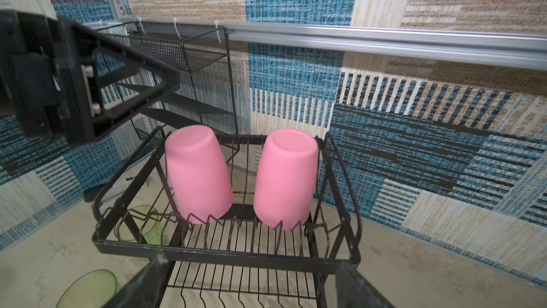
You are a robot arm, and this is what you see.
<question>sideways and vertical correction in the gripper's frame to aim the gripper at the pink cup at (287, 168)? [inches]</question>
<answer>right 1.7 in and down 1.0 in</answer>
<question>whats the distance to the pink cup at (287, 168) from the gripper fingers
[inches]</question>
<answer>approximately 5.9 in</answer>
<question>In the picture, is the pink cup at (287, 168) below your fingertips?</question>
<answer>no</answer>
